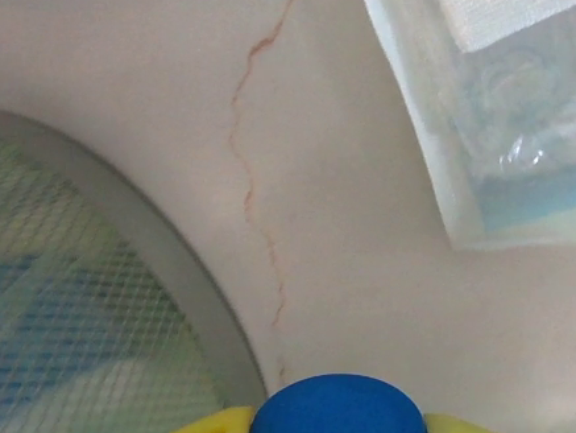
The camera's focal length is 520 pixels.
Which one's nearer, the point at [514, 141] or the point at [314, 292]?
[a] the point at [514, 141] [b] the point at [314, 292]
a
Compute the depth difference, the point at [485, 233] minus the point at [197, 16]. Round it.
-0.02 m
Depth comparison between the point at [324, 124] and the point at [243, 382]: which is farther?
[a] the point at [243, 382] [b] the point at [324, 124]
a
